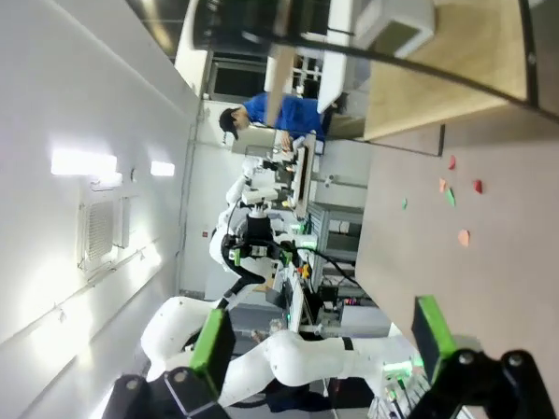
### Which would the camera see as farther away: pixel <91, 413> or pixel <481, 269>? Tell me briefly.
Farther: pixel <91, 413>

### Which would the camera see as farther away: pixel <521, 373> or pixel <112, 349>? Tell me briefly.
Farther: pixel <112, 349>

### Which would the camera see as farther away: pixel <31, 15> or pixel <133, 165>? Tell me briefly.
Farther: pixel <133, 165>

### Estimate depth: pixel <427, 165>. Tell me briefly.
0.63 m.

